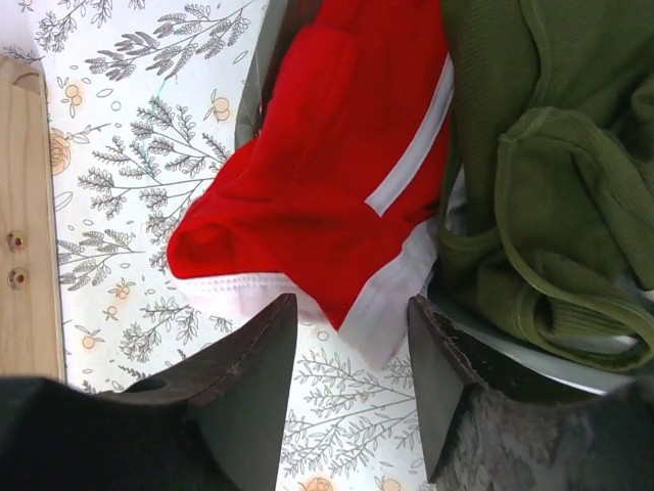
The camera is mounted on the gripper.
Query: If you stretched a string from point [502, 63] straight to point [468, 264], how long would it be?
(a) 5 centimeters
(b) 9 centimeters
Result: (b)
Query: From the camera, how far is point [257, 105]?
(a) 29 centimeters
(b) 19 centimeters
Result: (b)
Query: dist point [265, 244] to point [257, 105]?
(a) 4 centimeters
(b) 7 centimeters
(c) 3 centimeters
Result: (b)
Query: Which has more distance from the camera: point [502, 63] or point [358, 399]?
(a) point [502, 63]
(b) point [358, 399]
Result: (b)
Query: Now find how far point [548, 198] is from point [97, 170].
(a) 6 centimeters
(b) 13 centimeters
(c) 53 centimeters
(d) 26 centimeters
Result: (d)
